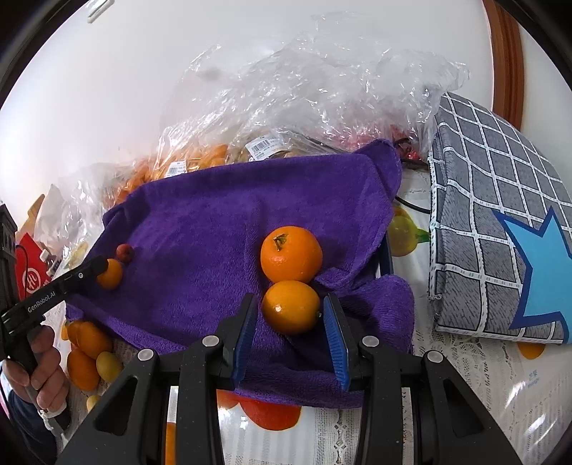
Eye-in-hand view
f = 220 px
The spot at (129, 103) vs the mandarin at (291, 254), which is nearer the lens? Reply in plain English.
I'd say the mandarin at (291, 254).

